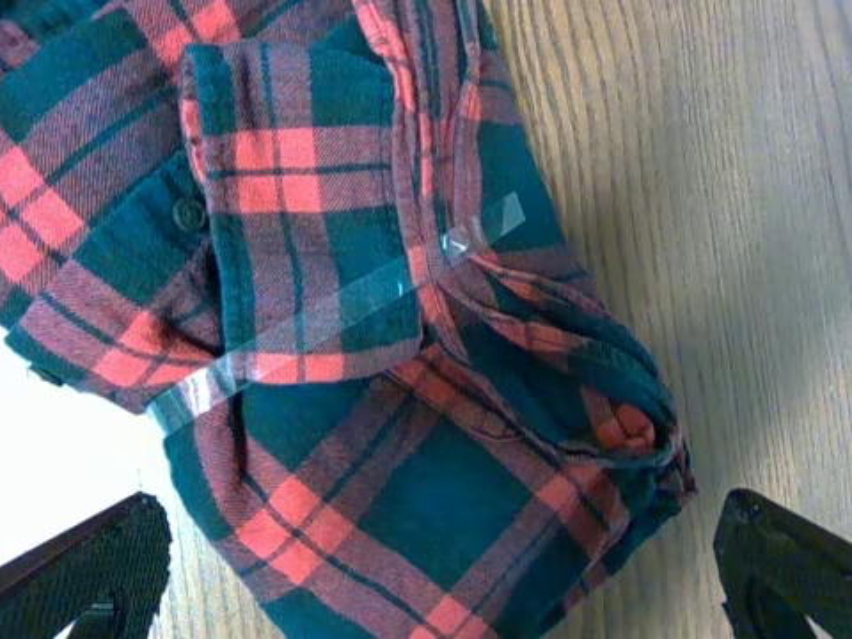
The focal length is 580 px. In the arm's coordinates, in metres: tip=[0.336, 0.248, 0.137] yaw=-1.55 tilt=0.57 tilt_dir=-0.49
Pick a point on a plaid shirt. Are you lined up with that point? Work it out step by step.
Plaid shirt: at (160, 165)
Where the gripper would land: (334, 429)
Offset right in the picture ≈ -0.055 m
Offset up in the picture ≈ 0.083 m
Picture right, in the arm's axes = (cos(yaw), sin(yaw)) = (cos(-1.55), sin(-1.55)) = (0.021, -1.000)
Picture up, in the arm's axes = (-sin(yaw), cos(yaw)) = (1.000, 0.021)
Move = offset right × picture right + offset up × picture up = -0.055 × (0.021, -1.000) + 0.083 × (1.000, 0.021) = (0.082, 0.057) m
New position = tip + move = (0.336, 0.248) + (0.082, 0.057) = (0.418, 0.305) m
Length of the move = √(0.082² + 0.057²) = 0.100 m
Lined up (within 0.02 m)? 0.100 ≥ 0.02, so no
